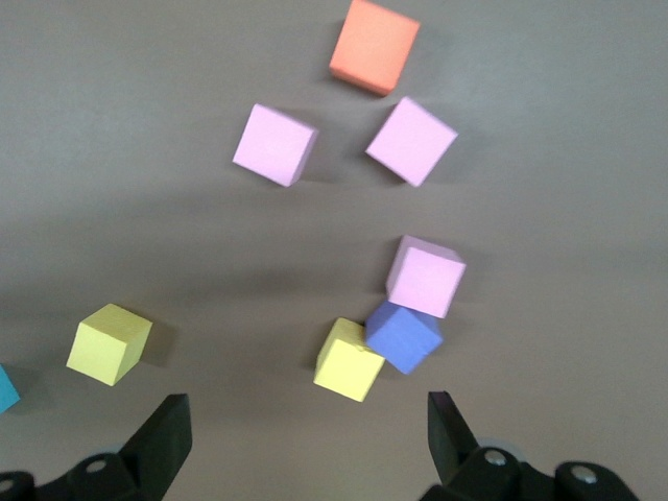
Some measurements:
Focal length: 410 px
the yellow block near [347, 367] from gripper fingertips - 11.5 in
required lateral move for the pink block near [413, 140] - right
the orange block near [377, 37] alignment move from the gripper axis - 1.9 in right and 8.9 in up
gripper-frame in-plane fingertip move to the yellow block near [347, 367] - 1.0 in right and 4.0 in down
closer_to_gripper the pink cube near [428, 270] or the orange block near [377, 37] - the pink cube
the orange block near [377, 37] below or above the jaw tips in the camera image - above
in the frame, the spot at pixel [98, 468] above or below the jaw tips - below
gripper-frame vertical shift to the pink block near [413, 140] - 5.4 in up
